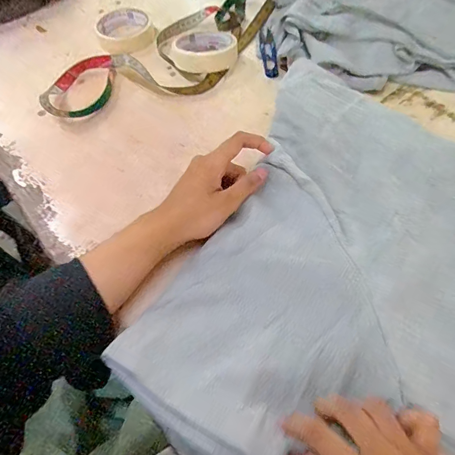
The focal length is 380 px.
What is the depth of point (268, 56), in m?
0.558
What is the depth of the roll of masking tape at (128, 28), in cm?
60.3
